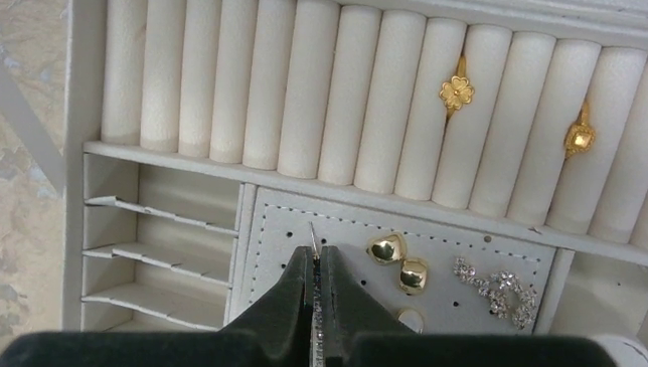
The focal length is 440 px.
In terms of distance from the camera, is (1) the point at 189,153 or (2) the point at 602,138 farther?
(1) the point at 189,153

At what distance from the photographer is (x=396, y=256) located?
0.146 meters

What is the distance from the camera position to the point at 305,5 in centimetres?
14.5

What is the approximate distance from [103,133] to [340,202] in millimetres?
90

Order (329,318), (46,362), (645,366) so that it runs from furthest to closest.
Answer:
(645,366) > (329,318) > (46,362)

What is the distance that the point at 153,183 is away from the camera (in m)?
0.187

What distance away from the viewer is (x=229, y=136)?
0.513 feet

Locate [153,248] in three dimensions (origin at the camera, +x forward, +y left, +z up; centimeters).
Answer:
(17.7, 7.0, -2.7)

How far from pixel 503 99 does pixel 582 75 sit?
0.077 feet

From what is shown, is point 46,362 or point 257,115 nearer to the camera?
point 46,362

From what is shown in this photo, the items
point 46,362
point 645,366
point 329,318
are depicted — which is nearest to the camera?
point 46,362

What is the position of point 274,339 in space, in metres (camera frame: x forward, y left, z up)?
(0.072, 0.008, -0.026)

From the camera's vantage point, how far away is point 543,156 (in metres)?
0.141

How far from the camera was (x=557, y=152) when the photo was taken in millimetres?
140

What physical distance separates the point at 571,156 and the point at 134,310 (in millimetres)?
177

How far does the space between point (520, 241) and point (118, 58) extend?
0.151 meters

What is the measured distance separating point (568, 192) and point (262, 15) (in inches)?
4.57

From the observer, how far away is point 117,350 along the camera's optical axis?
32 mm

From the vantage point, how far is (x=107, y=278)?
17.4cm

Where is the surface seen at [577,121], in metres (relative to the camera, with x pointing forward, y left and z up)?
(0.138, -0.079, 0.019)

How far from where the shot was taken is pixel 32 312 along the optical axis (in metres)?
0.269

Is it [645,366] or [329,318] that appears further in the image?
[645,366]

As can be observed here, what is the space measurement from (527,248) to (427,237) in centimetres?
3.2
